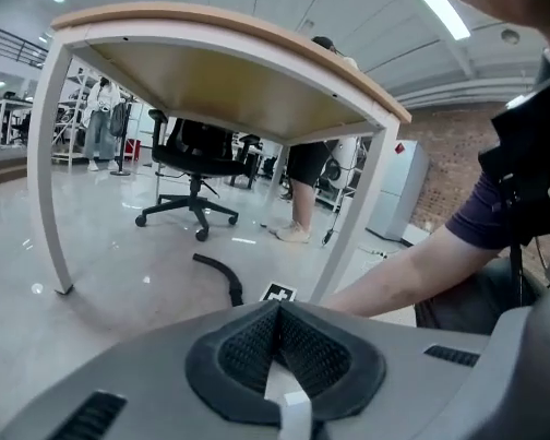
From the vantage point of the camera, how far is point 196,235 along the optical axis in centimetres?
84.7

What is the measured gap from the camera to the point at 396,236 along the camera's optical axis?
2.16 m

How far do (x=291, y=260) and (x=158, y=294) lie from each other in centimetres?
68.2

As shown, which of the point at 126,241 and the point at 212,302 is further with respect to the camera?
the point at 126,241

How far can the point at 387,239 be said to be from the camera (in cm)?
214.0

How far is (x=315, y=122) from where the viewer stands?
60.8 cm

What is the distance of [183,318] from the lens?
419 mm

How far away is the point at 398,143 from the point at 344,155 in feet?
5.75

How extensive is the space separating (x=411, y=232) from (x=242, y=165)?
2.57 metres

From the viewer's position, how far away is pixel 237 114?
2.530 feet

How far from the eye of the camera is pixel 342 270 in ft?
1.66

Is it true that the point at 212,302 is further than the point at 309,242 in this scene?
No

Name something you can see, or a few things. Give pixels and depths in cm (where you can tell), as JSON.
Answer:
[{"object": "table", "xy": [202, 76], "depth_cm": 39.6}, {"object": "strip lamp", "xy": [449, 13]}]

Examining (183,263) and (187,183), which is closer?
(183,263)

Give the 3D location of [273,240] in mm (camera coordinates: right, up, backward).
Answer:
(-12, -143, -1128)

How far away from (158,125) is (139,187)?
3.448ft

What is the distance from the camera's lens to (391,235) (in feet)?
6.91

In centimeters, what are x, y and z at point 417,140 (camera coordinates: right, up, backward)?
(252.9, 142.9, -221.9)
